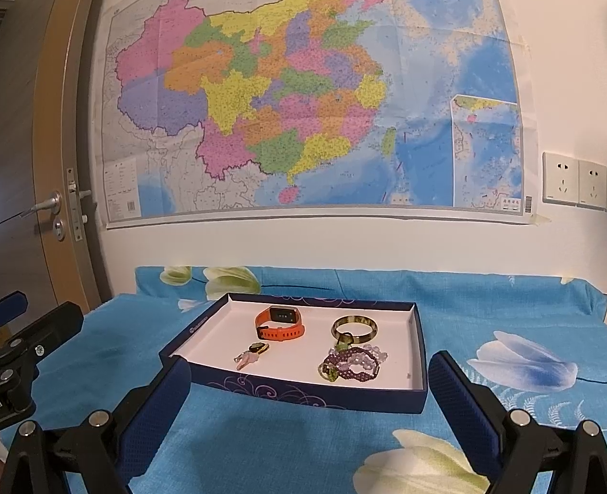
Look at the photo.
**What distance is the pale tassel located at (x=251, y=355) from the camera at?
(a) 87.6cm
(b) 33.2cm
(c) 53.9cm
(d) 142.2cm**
(b)

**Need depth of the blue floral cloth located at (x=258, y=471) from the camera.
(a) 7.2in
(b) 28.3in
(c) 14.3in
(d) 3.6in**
(a)

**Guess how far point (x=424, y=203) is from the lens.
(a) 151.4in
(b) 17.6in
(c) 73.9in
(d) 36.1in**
(b)

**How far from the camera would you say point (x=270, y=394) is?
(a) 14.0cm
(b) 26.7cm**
(b)

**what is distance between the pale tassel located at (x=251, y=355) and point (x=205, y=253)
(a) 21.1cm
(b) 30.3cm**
(b)

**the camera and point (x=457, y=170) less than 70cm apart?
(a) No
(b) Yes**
(b)

